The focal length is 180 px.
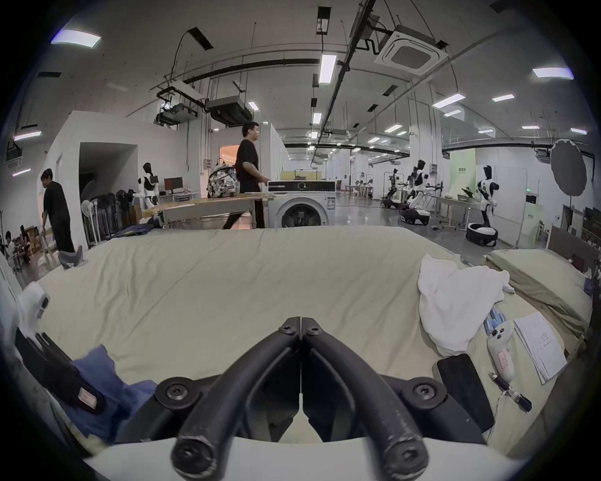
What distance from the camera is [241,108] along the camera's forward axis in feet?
14.403

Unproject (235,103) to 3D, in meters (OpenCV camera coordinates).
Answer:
(-1.872, -3.981, 3.970)

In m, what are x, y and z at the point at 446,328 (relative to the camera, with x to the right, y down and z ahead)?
(0.271, 0.163, 0.231)

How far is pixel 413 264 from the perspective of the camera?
530 mm

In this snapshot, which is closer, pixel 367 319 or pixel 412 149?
pixel 367 319

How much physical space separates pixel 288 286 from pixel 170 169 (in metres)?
6.402

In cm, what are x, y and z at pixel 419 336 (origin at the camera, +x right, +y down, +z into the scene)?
(22.3, 17.9, 25.5)

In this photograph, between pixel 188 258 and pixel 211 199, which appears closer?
pixel 188 258

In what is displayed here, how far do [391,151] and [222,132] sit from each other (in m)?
6.757

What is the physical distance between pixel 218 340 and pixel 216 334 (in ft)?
0.054

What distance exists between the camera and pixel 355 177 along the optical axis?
6954 mm

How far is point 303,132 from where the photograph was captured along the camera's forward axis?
695.6cm

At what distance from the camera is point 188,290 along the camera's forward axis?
1.340ft

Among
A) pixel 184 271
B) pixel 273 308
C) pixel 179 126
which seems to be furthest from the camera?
pixel 179 126

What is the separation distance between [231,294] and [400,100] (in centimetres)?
820.7

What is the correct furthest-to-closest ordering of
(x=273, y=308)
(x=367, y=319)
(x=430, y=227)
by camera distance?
(x=430, y=227), (x=273, y=308), (x=367, y=319)

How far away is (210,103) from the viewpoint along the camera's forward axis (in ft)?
12.827

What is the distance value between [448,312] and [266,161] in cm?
663.3

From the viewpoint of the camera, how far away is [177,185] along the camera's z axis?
4702 millimetres

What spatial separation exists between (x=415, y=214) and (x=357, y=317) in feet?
13.678

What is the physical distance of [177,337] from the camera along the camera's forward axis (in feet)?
0.858

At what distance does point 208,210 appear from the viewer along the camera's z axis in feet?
3.754

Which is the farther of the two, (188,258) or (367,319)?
(188,258)
